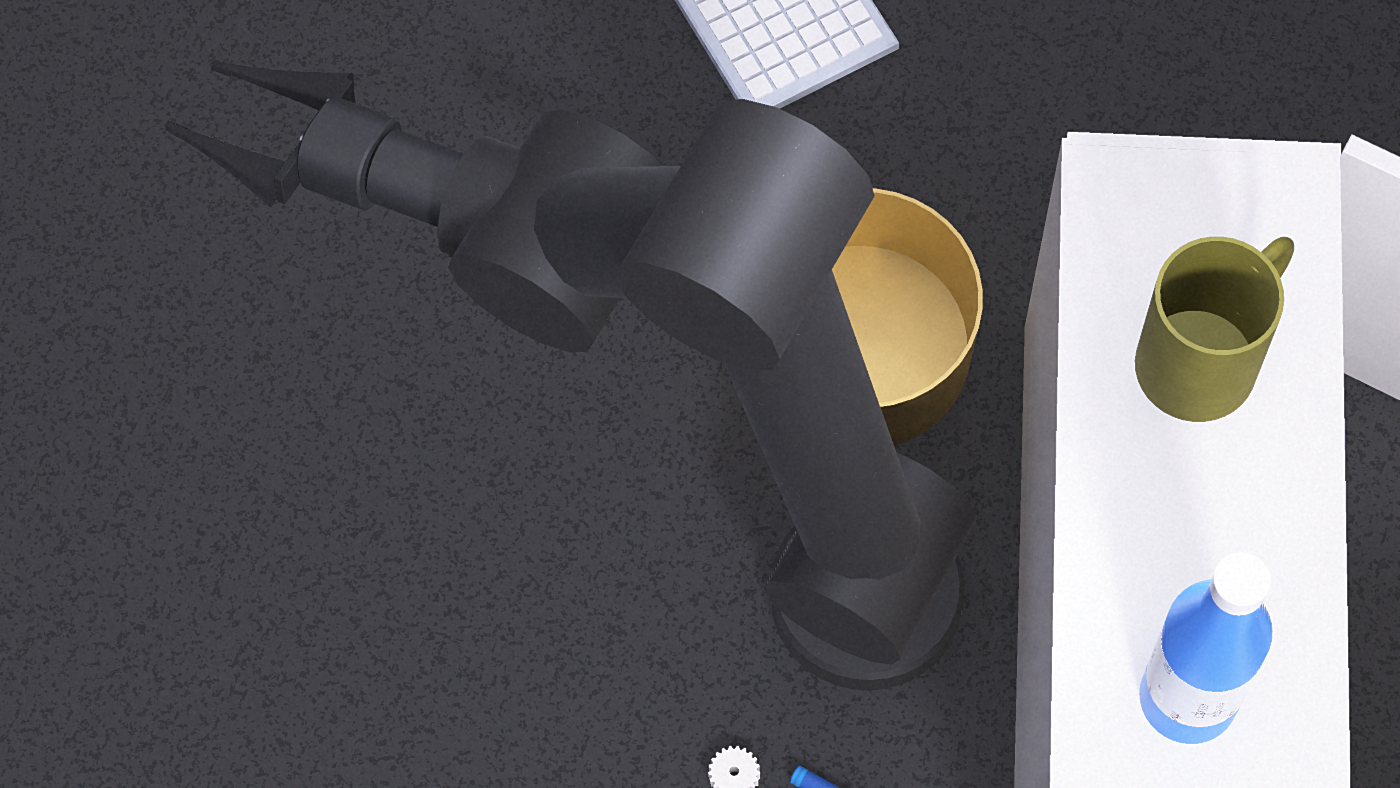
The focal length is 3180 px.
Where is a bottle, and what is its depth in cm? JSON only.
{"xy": [1208, 652], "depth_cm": 176.6}
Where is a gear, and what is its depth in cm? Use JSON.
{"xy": [732, 764], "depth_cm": 222.8}
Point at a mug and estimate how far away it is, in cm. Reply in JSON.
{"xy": [1215, 315], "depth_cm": 200.7}
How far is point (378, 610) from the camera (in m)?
2.289
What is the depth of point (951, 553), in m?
2.173
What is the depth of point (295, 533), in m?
2.311
